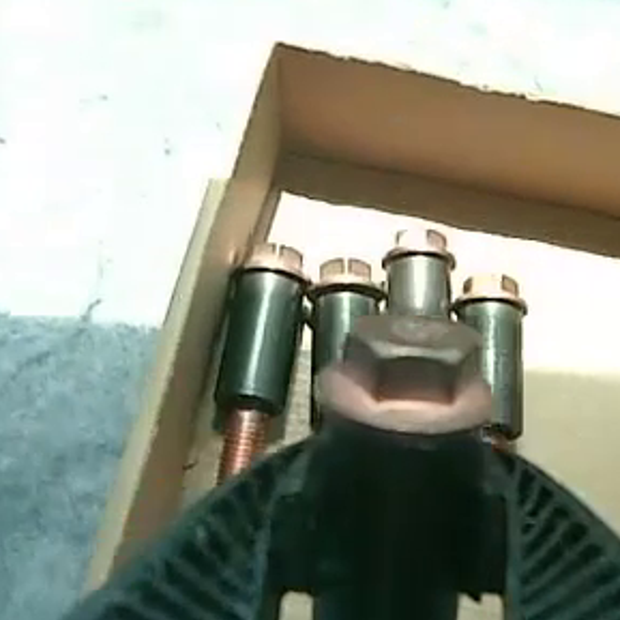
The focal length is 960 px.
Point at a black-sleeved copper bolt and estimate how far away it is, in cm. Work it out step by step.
Position in the image: (258, 350)
Endpoints: (223, 357), (290, 369)
Apparent span = √((290 − 223)² + (369 − 357)²) = 68 px
Actual span ≈ 1.7 cm
Distance from the camera = focal length × actual span ÷ apparent span = 960 × 1.7 ÷ 68 = 24.0 cm
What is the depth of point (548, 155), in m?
0.276
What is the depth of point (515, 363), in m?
0.254
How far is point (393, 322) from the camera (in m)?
0.119
